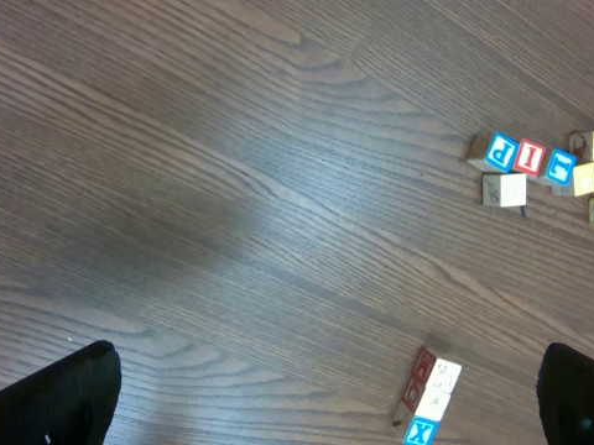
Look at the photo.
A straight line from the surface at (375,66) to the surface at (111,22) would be 22.0 centimeters long.
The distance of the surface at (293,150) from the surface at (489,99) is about 20.7 centimeters.
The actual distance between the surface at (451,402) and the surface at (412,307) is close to 12.1 centimeters.
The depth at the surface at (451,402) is 42.1 centimeters.
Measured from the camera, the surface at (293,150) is 35.8 centimeters away.
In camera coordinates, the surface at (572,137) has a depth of 40.8 centimeters.
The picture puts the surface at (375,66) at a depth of 36.4 centimeters.
